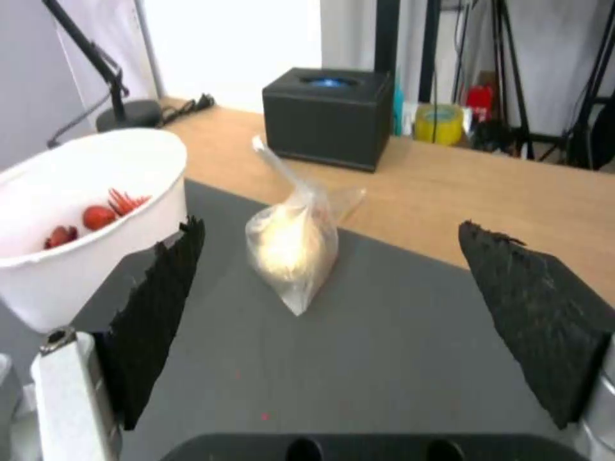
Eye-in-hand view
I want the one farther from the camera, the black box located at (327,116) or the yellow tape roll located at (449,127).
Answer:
the yellow tape roll
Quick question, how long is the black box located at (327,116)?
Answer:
about 22.3 centimeters
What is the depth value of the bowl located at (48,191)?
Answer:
about 40.7 centimeters
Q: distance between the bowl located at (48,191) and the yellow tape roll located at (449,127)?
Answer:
about 84.8 centimeters
